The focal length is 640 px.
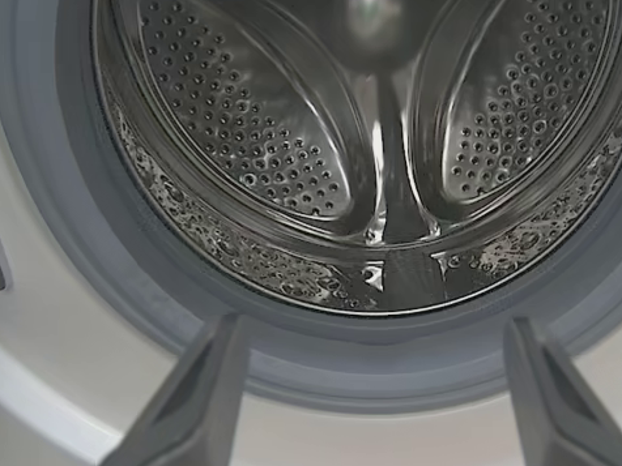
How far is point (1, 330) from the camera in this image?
1.079ft

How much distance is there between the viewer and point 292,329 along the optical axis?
34.7cm

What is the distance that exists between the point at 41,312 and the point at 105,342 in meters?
0.033

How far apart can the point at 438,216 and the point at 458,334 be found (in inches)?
2.50

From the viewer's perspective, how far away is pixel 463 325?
0.332m

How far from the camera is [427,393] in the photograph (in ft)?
1.082

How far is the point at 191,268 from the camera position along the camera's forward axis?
337 mm

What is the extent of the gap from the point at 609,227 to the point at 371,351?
0.449ft

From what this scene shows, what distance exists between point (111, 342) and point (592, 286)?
238mm

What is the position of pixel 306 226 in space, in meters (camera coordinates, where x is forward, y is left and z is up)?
(0.351, 0.002, 0.003)

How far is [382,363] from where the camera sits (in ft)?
1.103

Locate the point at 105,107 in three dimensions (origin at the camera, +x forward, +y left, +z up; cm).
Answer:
(30.0, 9.2, 5.6)

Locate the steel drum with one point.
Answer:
(376, 72)

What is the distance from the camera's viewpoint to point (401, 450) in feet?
1.163

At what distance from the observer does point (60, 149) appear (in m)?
0.286
